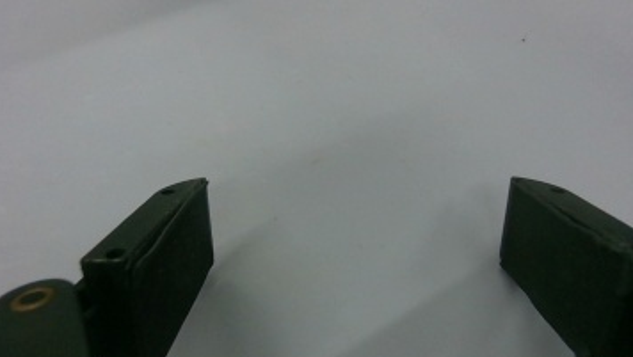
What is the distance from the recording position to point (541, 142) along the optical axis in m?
0.12

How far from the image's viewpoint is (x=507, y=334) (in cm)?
9.4

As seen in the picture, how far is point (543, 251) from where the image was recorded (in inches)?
2.98

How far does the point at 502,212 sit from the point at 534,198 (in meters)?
0.04

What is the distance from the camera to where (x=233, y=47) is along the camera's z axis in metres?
0.16

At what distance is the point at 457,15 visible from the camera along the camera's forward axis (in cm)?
16.4

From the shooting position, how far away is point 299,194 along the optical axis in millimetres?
119

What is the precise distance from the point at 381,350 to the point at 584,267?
49 millimetres

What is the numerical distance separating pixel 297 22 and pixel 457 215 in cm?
10.8

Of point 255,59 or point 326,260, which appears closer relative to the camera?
point 326,260

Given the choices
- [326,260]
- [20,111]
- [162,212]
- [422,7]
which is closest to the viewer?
[162,212]

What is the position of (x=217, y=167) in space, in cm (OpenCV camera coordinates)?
(-3.2, -0.3, 12.6)

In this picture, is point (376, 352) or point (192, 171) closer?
point (376, 352)

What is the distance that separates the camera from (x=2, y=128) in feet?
0.46

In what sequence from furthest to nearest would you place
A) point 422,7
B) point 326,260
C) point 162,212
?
1. point 422,7
2. point 326,260
3. point 162,212

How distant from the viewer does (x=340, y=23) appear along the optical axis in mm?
164

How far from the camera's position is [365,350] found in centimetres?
9.4

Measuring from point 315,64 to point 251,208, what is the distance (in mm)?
66

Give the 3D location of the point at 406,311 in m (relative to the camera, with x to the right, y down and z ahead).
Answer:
(0.023, 0.034, 0.099)

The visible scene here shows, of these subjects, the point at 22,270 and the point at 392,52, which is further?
the point at 392,52

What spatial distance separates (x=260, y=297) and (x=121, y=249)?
46 mm

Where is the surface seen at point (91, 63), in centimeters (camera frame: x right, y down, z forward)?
(-9.2, -4.7, 15.8)
